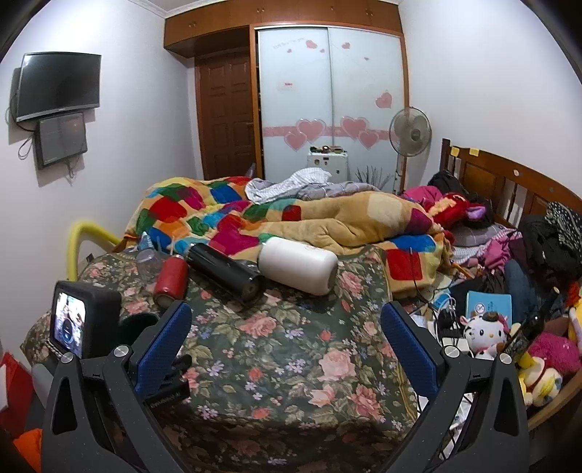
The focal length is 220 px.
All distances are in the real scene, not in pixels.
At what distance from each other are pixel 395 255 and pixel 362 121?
174.5 centimetres

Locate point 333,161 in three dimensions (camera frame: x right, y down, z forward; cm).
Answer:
(40.5, -64.3, 172.6)

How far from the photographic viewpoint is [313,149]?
181.3 centimetres

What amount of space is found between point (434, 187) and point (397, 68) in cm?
140.8

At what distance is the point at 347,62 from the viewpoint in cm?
154.4

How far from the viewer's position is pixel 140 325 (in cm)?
19.6

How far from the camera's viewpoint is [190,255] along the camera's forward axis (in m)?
0.434

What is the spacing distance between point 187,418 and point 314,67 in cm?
234.4

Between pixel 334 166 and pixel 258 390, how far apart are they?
5.763 feet

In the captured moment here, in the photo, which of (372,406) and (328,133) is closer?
(372,406)

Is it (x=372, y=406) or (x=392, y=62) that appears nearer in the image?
(x=372, y=406)

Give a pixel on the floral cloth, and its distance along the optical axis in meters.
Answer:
(291, 346), 0.306 meters

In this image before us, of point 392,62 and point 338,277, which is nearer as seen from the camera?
point 338,277

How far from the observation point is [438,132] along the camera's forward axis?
1.269 m

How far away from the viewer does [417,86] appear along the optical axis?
4.582 ft

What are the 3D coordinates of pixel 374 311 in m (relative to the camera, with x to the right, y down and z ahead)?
(0.182, 0.141, 0.411)

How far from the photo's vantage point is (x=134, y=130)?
4.692ft

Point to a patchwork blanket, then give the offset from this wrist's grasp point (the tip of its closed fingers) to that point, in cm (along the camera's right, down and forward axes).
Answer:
[291,218], offset (2.8, -11.9, 72.0)

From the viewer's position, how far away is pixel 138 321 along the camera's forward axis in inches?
7.73
